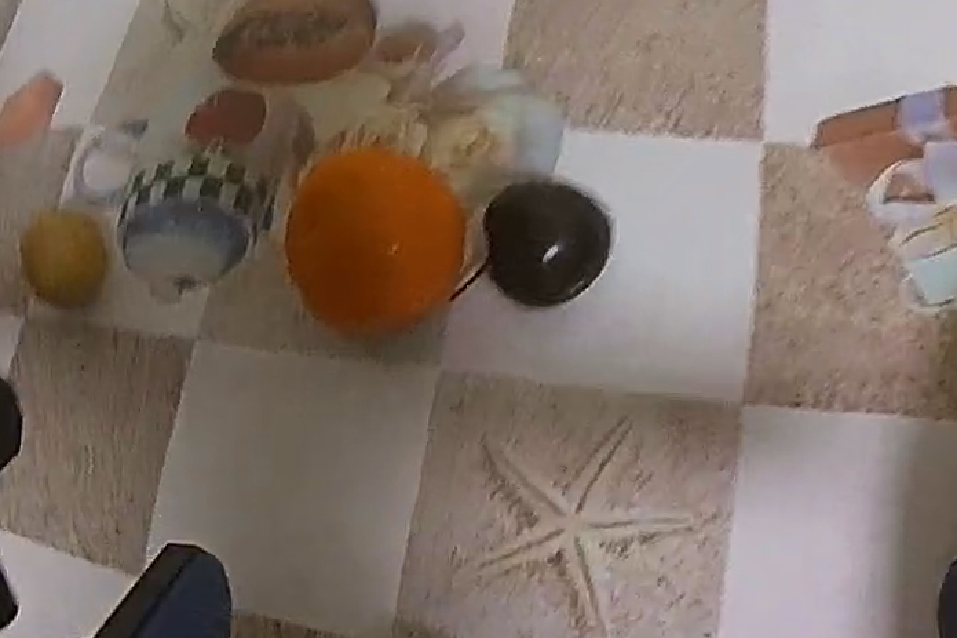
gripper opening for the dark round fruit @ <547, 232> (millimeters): 26
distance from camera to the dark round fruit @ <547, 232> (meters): 0.172
